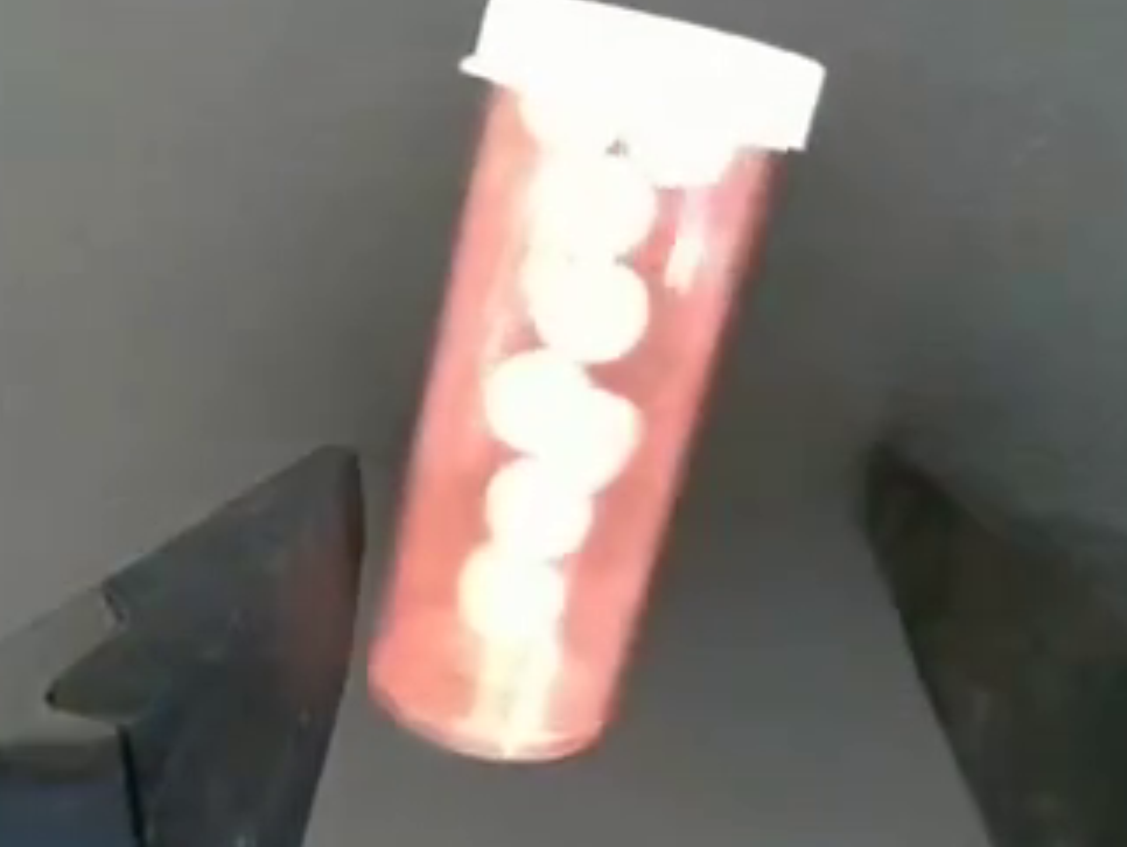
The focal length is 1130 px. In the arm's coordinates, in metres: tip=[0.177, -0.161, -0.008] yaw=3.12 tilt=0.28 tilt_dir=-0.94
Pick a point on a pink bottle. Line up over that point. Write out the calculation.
Pink bottle: pixel (579, 390)
Where the gripper would land: (621, 483)
Gap right in the picture ~ -0.002 m
Gap up in the picture ~ 0.013 m
Picture right, in the arm's axes = (cos(yaw), sin(yaw)) = (cos(3.12), sin(3.12)) = (-1.000, 0.022)
Picture up, in the arm's axes = (-sin(yaw), cos(yaw)) = (-0.022, -1.000)
Move = gap right * picture right + gap up * picture up = -0.002 * (-1.000, 0.022) + 0.013 * (-0.022, -1.000) = (0.002, -0.013) m
Target = tip + move = (0.177, -0.161) + (0.002, -0.013) = (0.179, -0.174) m
Length of the move = sqrt(0.002**2 + (-0.013)**2) = 0.013 m
Lined up to begin with (within 0.02 m)? 0.013 < 0.02, so yes
